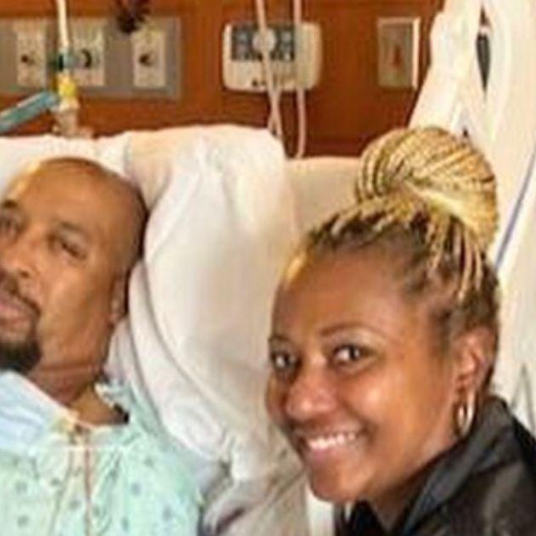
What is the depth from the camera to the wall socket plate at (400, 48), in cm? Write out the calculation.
Edges: (399, 16), (399, 89)
True size parallel to the image plane: about 12.0 cm
Size in pixels = 89 - 16 = 73 px
Focal length: about 1350 px
Depth = focal length * true size / size in pixels = 1350 * 12.0 / 73 = 221.9 cm
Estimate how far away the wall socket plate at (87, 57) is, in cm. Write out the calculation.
Edges: (88, 18), (87, 88)
True size parallel to the image plane: about 13.1 cm
Size in pixels = sqrt((88 - 87)^2 + (88 - 18)^2) = 70 px
Depth = focal length * true size / size in pixels = 1350 * 13.1 / 70 = 252.6 cm
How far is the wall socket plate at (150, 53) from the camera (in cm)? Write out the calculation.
Edges: (148, 25), (149, 89)
True size parallel to the image plane: about 11.8 cm
Size in pixels = sqrt((149 - 148)^2 + (89 - 25)^2) = 64 px
Depth = focal length * true size / size in pixels = 1350 * 11.8 / 64 = 248.9 cm
